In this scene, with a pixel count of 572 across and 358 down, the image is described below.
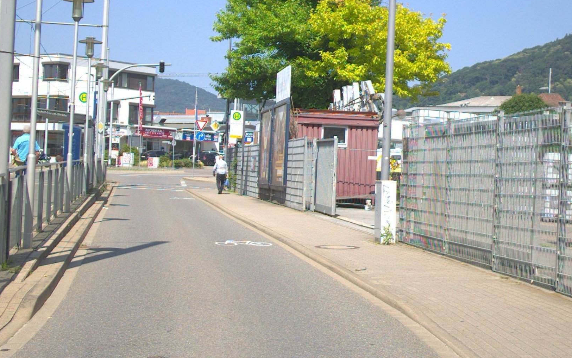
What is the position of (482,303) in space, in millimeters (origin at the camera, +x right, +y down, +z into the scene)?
(2058, 1293, 12630)

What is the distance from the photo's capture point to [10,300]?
11291mm

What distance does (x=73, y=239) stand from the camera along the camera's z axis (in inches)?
752

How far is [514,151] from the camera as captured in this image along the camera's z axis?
51.6 ft

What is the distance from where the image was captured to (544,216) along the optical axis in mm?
14300

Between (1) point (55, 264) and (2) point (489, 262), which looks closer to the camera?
(1) point (55, 264)

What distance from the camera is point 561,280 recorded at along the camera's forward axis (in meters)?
13.6

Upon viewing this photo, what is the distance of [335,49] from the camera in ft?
176

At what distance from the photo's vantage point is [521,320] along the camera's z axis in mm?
11294

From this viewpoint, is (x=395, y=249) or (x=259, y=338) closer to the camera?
(x=259, y=338)

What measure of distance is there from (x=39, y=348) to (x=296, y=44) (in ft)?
148

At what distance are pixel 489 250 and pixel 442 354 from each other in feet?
23.5

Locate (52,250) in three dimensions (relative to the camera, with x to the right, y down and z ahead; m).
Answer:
(-3.04, 0.92, 15.72)

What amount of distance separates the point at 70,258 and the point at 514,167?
19.5ft

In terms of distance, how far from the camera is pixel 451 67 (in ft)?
173

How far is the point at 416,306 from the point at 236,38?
1760 inches

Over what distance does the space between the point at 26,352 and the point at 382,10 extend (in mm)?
42782

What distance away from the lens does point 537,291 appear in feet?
45.1

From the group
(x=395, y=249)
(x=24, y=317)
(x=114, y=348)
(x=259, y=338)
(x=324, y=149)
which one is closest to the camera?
(x=114, y=348)

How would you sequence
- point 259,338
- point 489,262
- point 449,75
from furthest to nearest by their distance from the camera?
point 449,75 → point 489,262 → point 259,338

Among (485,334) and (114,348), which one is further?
(485,334)

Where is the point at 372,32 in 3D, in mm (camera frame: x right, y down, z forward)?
(3601, -6053, 50191)

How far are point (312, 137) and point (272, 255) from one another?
1582cm
